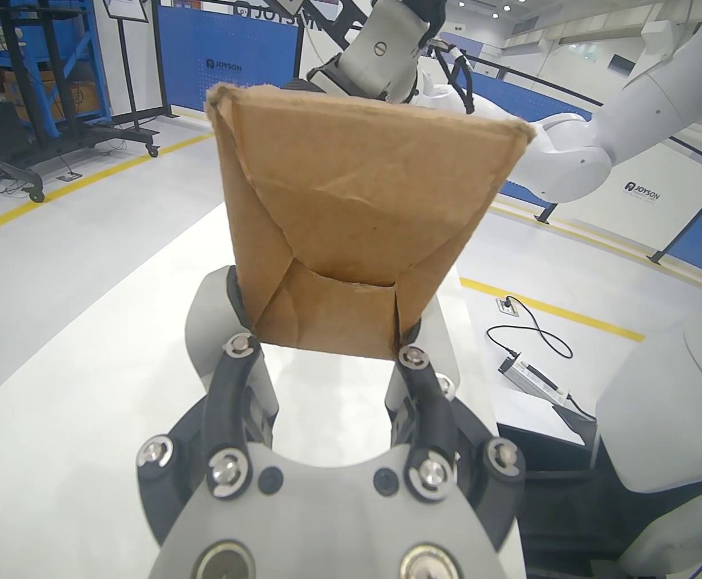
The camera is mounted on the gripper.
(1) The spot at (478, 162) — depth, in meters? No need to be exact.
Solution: Approximately 0.07 m.
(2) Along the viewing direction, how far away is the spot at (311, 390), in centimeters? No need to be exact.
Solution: Approximately 35 cm.
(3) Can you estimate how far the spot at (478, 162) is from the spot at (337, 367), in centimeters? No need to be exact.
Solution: Approximately 35 cm.
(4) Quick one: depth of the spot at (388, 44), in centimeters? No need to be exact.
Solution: Approximately 18 cm.
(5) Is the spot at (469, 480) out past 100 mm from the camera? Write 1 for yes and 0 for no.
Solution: 0
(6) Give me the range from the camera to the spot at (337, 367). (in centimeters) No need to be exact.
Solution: Approximately 38 cm.
